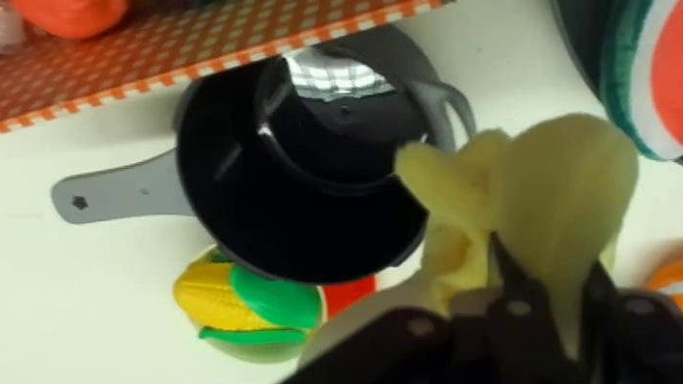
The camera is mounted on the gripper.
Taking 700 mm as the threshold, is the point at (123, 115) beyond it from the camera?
no
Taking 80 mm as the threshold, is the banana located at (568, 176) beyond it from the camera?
yes
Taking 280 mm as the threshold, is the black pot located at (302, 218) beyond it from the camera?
yes
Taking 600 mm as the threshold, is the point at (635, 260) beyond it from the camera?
no
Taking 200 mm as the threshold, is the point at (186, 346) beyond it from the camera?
yes
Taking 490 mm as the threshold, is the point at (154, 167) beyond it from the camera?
no
